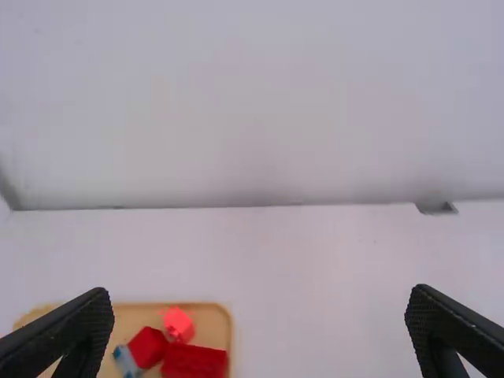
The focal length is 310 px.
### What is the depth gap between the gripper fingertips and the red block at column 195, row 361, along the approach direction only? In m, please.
0.140 m

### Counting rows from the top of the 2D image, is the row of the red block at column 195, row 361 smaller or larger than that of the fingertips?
larger

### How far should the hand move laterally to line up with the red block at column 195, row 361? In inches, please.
2.6 in left

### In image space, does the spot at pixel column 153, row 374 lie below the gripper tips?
yes

